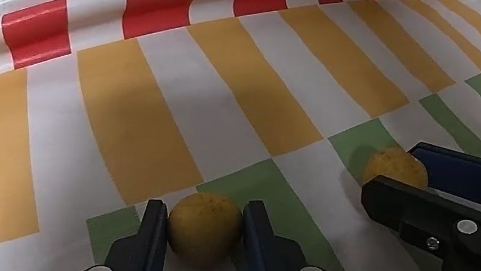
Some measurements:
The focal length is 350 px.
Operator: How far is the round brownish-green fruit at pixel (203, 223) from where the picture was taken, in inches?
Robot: 4.3 inches.
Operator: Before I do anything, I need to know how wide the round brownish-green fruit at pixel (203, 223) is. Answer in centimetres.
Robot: 2.6 centimetres.
